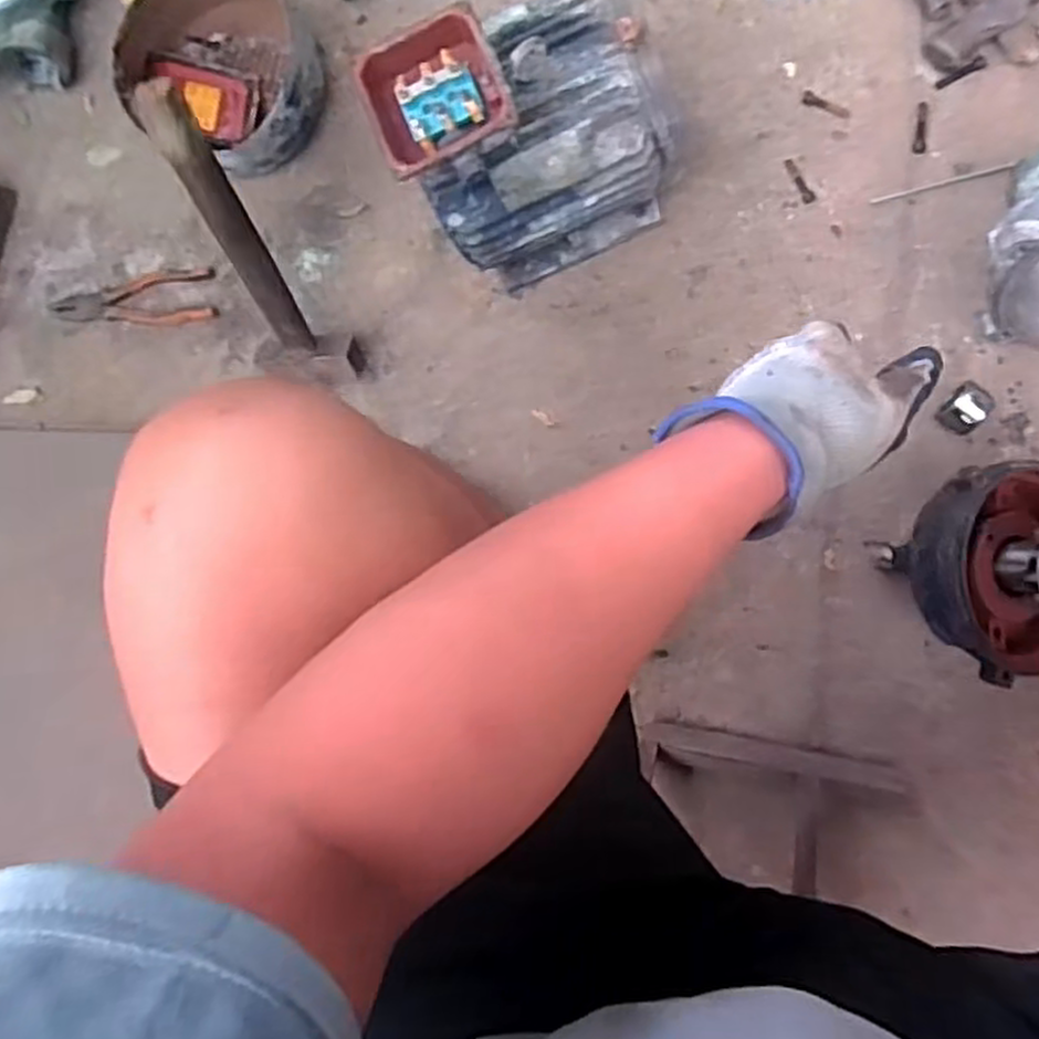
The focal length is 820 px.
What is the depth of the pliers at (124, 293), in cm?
90.1
